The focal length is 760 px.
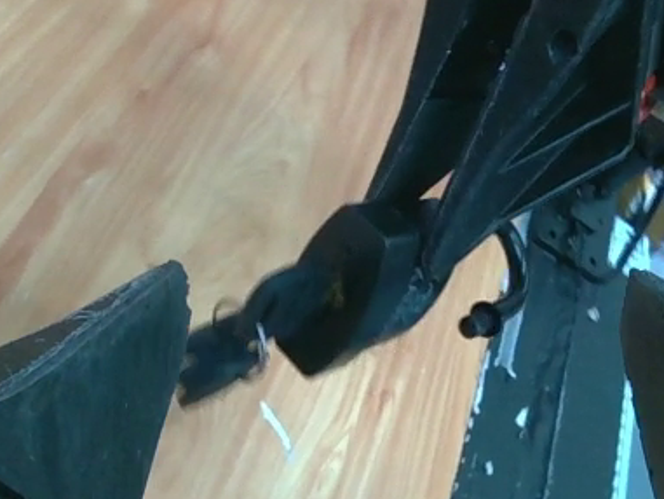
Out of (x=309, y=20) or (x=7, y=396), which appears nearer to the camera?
(x=7, y=396)

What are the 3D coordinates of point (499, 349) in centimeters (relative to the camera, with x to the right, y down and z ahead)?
(11.0, 6.5, 48.9)

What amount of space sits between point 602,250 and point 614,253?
0.065 feet

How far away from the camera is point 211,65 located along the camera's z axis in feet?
1.527

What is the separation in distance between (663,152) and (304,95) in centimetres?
24.8

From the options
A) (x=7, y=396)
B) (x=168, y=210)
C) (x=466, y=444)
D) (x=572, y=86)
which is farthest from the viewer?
(x=466, y=444)

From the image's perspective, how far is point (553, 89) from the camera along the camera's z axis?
0.192 meters

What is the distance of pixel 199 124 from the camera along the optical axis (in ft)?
1.464

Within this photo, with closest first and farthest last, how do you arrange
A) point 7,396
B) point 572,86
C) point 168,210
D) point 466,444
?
1. point 7,396
2. point 572,86
3. point 168,210
4. point 466,444

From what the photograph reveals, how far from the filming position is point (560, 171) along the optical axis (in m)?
0.234

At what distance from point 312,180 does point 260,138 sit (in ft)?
0.134

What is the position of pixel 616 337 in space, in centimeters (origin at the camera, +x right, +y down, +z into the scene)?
(20.7, 6.4, 53.6)

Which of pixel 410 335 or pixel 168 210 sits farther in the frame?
pixel 410 335

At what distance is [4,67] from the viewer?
405mm

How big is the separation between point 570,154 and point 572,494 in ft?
1.019

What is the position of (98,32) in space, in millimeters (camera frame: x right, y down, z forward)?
(-133, -125, 438)

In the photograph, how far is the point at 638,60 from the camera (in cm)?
19.9

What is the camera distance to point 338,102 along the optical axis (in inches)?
19.78

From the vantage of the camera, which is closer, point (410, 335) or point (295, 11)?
point (410, 335)

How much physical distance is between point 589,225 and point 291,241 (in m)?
0.245

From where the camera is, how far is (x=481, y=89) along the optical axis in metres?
0.228

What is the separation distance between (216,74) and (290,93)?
0.049 metres

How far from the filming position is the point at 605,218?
573 millimetres
